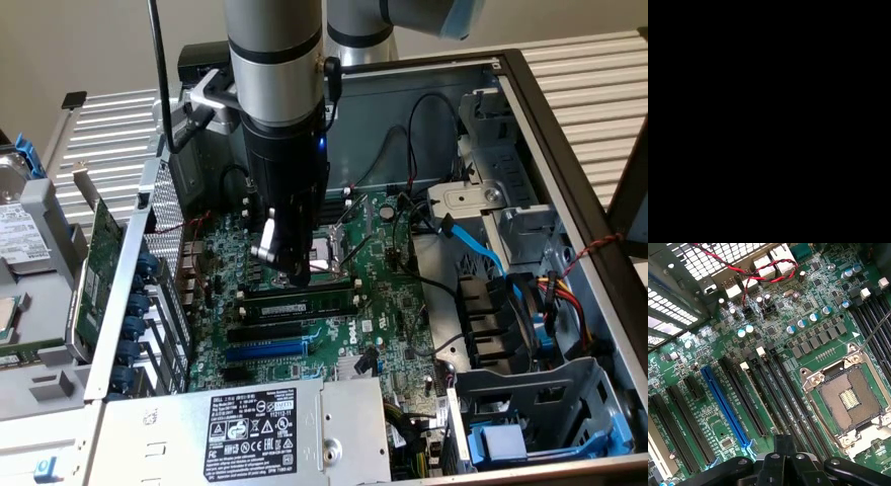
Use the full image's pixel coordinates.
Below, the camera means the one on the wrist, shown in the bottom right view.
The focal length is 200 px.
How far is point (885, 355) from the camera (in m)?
0.205
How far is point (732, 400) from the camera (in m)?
0.209
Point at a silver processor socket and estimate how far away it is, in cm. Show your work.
Position in the image: (849, 395)
Endpoints: (830, 364), (873, 441)
Apparent span = √((873 - 830)² + (441 - 364)²) = 88 px
True span ≈ 8.6 cm
Distance from the camera = focal length × true span / apparent span = 200 × 8.6 / 88 = 19.5 cm
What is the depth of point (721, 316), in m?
0.209
